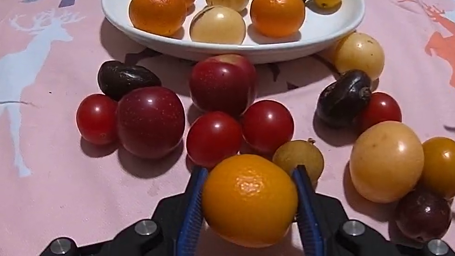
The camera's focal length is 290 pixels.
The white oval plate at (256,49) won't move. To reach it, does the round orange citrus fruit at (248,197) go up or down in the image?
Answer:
Up.
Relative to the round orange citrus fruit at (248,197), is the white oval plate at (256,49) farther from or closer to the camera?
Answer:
Farther.
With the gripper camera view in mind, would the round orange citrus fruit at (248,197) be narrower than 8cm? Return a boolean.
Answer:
True
